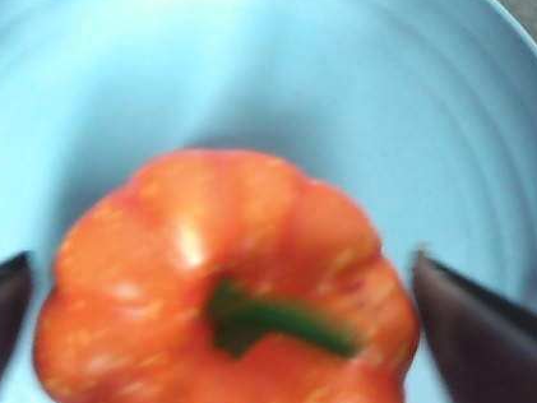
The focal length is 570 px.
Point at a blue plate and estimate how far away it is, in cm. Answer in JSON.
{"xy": [190, 4], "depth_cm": 16.6}
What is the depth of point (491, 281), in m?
0.162
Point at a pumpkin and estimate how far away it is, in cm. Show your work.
Location: (227, 302)
Edges: (44, 306), (412, 306)
Span in pixels = 412 - 44 = 368 px
Actual span: about 7.0 cm
Depth = focal length * actual span / span in pixels = 570 * 7.0 / 368 = 10.8 cm
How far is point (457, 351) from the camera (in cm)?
11.3
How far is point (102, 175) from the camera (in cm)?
16.2
